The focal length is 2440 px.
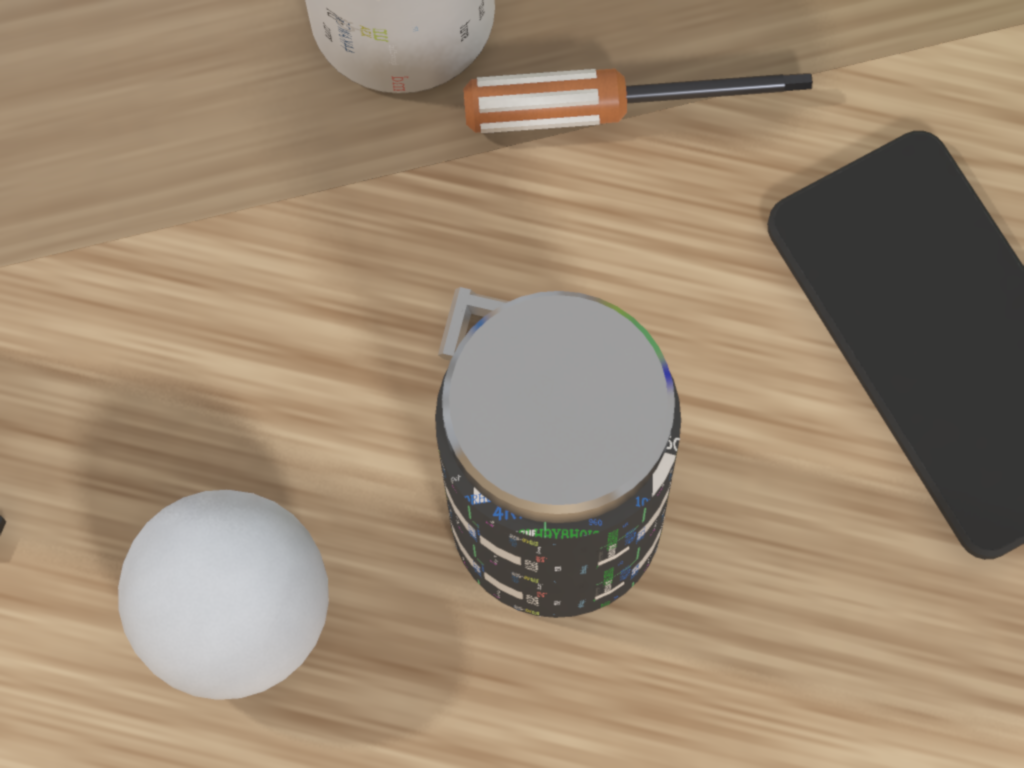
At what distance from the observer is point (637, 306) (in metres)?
0.840

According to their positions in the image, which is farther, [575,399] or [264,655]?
[264,655]

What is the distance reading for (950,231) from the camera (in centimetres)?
83.8

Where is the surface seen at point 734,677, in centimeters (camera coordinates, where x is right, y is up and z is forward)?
(7.3, -9.7, 80.3)

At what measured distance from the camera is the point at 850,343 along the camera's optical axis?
82.7 cm

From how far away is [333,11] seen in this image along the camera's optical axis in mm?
810

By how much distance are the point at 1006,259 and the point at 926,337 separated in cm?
4.0

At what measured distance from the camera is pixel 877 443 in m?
0.825

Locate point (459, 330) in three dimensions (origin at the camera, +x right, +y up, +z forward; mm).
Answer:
(-18, 18, 832)

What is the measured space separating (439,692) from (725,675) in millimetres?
94

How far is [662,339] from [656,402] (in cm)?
15.5

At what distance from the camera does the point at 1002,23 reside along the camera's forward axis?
0.868 meters

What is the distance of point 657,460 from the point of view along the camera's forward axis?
0.680 m

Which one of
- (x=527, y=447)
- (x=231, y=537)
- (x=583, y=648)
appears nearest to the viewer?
(x=527, y=447)

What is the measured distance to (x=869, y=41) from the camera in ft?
2.845

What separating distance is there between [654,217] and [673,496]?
0.100 meters

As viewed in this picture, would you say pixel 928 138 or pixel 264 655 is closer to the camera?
pixel 264 655
